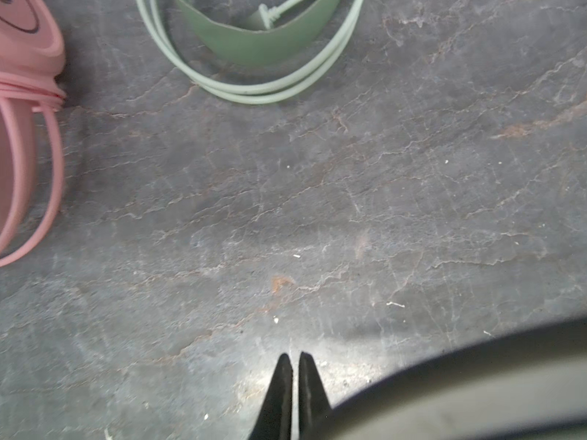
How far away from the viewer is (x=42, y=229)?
0.646ft

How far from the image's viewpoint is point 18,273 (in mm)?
209

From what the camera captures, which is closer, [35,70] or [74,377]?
[35,70]

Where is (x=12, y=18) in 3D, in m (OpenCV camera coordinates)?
(-0.189, -0.127, 0.170)

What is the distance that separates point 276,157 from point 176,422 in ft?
0.731

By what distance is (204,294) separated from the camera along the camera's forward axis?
20.7 cm

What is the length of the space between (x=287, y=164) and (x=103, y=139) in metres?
0.159

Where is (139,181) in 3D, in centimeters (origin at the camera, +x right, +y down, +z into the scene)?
(-13.1, -3.1, 21.3)

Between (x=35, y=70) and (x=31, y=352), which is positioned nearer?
(x=35, y=70)

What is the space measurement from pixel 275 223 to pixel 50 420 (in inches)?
9.41

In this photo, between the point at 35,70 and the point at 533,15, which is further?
the point at 533,15

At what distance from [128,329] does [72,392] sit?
0.066m

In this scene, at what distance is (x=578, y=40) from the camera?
0.218 metres

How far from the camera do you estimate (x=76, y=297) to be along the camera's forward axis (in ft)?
0.682

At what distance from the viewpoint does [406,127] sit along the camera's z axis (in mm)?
214

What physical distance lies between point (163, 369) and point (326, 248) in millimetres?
165

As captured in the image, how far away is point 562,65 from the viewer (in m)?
0.217

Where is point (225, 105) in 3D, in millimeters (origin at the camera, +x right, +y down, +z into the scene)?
(-59, -93, 216)

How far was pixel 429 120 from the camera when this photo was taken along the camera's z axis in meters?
0.215

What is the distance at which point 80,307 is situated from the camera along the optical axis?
20.7cm

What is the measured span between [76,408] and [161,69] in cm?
27.6
